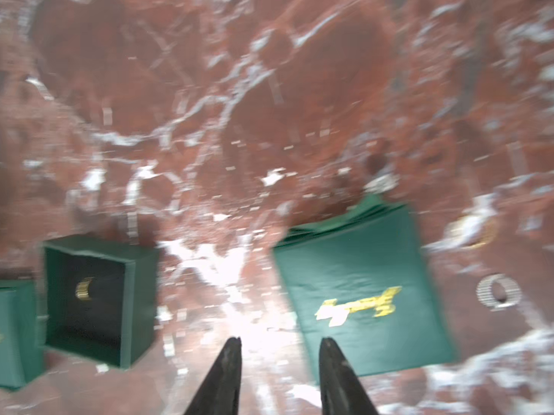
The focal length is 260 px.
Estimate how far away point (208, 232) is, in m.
0.204
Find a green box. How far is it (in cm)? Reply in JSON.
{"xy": [100, 325], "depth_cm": 21.0}
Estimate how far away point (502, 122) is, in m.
0.161
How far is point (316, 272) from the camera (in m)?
0.152
